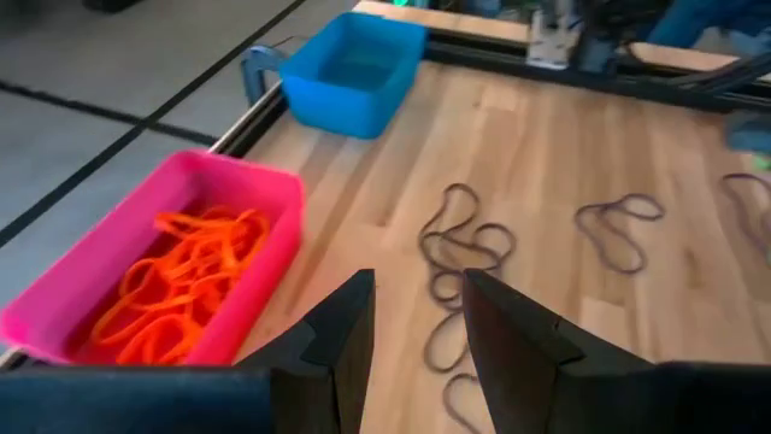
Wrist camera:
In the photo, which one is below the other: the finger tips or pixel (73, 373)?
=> pixel (73, 373)
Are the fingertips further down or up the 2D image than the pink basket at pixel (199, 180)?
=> down
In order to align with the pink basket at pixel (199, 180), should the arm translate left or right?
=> left
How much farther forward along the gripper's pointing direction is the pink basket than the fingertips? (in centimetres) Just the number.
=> 25.0
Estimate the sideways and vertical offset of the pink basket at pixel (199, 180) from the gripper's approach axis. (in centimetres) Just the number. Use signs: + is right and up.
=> -18.4, -3.2
